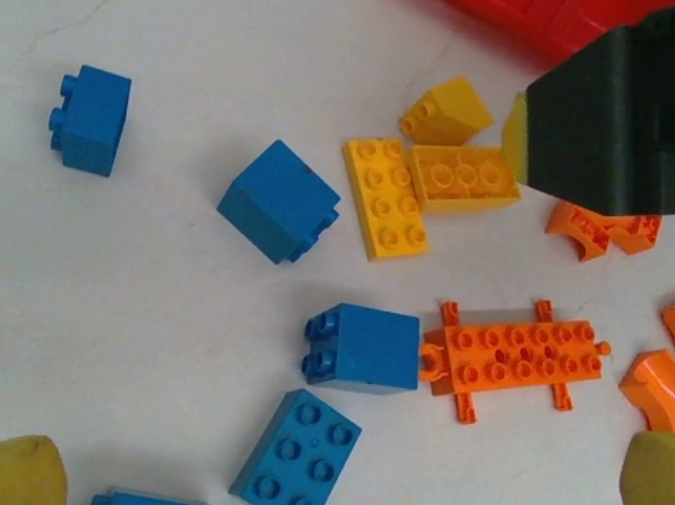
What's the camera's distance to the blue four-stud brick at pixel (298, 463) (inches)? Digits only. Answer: 8.6
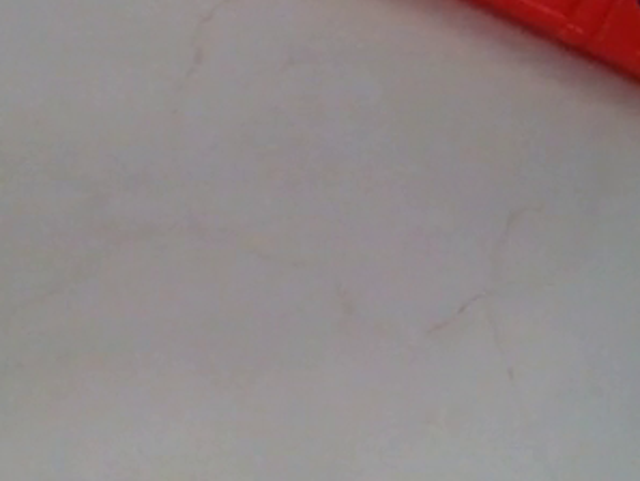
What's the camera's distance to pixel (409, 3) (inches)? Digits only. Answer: 16.7
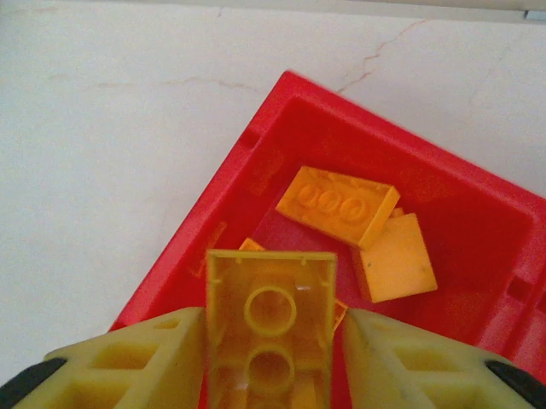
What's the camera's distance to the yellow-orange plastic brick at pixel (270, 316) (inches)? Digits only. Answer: 3.4
